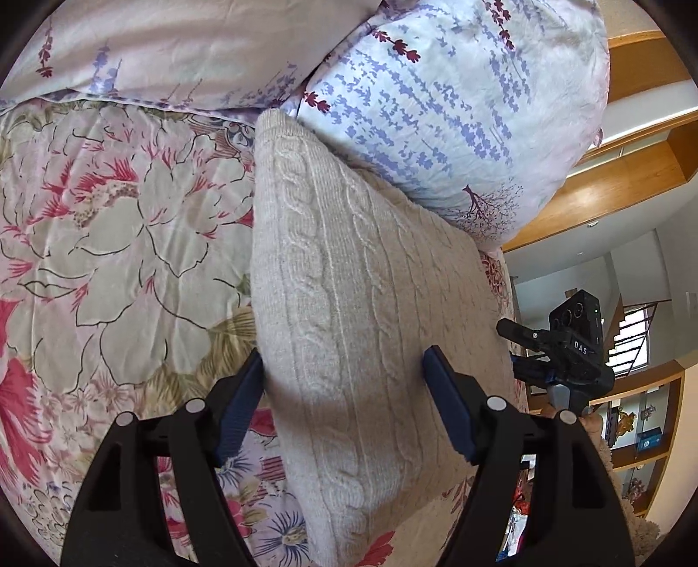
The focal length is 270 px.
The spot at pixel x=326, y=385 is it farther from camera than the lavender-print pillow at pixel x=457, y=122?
No
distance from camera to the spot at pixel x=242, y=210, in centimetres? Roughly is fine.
That's 13 centimetres.
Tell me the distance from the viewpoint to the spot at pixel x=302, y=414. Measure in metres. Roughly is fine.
Estimated at 0.09 metres.
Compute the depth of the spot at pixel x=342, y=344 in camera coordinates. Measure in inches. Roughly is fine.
Estimated at 4 inches.
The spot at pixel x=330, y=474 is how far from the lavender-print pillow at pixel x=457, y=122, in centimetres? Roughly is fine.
The distance is about 22 centimetres.
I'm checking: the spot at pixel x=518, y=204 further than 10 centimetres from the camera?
Yes
